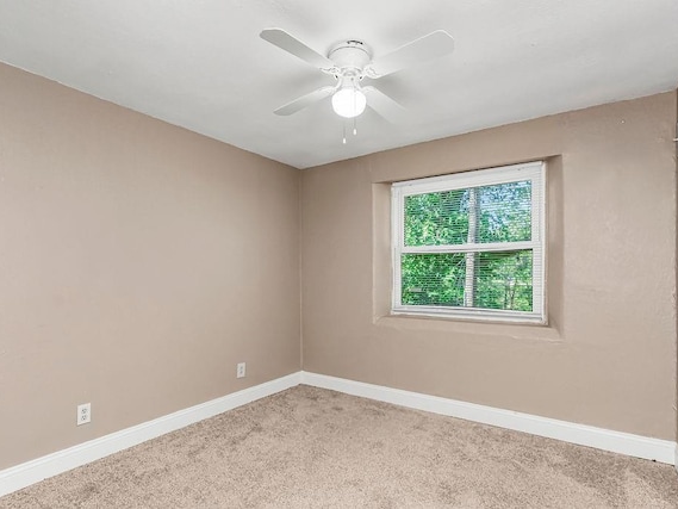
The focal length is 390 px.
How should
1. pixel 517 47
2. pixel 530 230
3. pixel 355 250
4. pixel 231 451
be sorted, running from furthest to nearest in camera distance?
pixel 355 250 → pixel 530 230 → pixel 231 451 → pixel 517 47

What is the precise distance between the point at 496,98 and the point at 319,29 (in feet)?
4.23

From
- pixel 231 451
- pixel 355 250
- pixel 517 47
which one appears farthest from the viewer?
pixel 355 250

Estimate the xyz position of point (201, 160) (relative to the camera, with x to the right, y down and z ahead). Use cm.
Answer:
(-107, -74, 306)

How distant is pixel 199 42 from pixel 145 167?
115 centimetres

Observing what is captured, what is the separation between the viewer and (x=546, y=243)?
2901mm

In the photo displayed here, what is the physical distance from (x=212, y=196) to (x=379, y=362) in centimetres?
202

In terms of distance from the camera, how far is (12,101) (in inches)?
80.3

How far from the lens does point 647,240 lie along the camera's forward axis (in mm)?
2392

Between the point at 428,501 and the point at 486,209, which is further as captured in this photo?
the point at 486,209

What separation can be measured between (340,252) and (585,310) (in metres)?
2.03

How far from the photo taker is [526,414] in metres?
2.77

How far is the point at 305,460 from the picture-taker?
234cm

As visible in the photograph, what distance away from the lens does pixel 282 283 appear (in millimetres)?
3794

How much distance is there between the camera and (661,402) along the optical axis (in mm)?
2343

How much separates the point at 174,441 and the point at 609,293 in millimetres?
2994

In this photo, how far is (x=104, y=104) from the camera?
7.97ft

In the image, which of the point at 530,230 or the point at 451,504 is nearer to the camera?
the point at 451,504

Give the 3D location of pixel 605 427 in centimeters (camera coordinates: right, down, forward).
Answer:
(170, 110, 250)

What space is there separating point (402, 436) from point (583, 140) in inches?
92.1

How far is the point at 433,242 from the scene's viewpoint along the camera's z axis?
349 cm

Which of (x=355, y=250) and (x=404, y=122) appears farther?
(x=355, y=250)

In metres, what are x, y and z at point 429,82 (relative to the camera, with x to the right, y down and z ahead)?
(0.52, -0.98, 2.22)
